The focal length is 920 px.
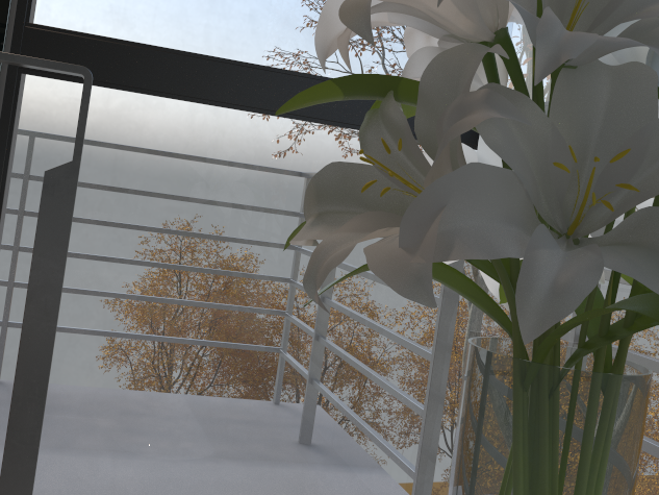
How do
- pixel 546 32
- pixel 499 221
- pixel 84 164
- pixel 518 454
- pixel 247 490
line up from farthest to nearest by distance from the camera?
1. pixel 247 490
2. pixel 84 164
3. pixel 518 454
4. pixel 499 221
5. pixel 546 32

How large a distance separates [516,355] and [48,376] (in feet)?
3.14

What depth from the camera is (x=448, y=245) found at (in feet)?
1.83

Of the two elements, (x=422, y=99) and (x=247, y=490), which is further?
(x=247, y=490)

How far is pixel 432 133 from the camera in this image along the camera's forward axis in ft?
2.16

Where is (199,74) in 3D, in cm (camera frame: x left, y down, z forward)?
(25, -33, 177)

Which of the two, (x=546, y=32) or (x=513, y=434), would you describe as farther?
(x=513, y=434)

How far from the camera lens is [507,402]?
0.67 m

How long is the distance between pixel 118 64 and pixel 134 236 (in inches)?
96.3

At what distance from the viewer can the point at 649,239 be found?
576 millimetres

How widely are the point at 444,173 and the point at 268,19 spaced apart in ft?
12.7

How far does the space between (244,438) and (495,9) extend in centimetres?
696

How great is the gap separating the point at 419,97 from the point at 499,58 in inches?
6.2

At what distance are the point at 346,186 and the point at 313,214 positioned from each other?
0.03 metres

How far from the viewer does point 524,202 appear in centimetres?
60

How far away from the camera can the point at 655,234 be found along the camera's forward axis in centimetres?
57

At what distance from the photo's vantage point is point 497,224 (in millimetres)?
581

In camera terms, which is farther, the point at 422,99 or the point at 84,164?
the point at 84,164

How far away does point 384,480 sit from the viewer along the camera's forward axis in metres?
7.35

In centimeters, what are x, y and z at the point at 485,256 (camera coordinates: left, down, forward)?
(-9, 1, 55)

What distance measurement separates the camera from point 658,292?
0.54m

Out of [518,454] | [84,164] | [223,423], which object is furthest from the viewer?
[223,423]

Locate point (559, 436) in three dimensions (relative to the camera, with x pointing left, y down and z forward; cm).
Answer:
(-16, 13, 65)
